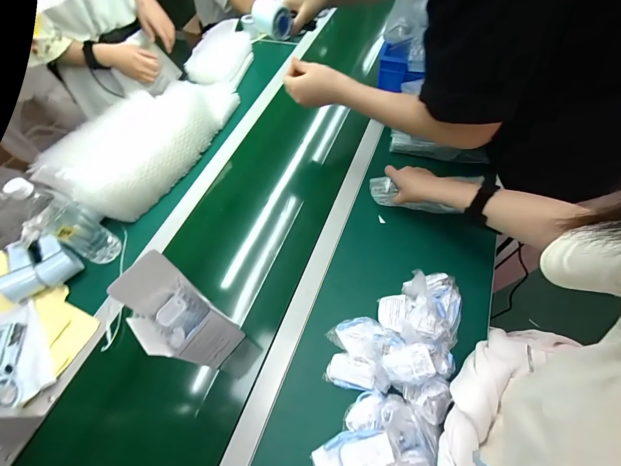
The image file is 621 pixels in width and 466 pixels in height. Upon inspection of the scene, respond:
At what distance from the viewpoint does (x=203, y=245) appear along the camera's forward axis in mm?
1159

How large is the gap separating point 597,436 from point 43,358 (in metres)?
0.736

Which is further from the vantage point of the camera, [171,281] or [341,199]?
[341,199]

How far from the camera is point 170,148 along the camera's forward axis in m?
0.674

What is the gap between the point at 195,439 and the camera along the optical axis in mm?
975

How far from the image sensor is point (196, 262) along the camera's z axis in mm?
1162

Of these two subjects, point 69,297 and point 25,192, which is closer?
point 25,192

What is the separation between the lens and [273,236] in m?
1.057

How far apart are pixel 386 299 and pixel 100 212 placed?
60.3 centimetres

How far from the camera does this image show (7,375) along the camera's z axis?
48.0 centimetres

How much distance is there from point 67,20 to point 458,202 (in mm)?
1015

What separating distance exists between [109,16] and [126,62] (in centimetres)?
13.7

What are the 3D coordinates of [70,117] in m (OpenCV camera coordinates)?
(-1.052, -0.506, 1.280)

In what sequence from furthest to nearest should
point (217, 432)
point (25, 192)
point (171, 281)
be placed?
point (217, 432) > point (25, 192) > point (171, 281)

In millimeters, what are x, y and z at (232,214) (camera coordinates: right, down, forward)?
(-304, -74, 1141)

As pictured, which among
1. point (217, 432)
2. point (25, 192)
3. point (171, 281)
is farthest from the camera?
point (217, 432)

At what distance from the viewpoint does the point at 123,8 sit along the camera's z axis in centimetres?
79.5

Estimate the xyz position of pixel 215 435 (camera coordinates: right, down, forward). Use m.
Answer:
(-0.332, 0.709, 1.024)

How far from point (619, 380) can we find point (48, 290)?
2.696 feet

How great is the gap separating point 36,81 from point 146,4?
0.867 m

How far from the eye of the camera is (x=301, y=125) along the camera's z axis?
83.8 centimetres

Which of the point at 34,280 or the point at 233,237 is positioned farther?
the point at 233,237

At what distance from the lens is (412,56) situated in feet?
1.975
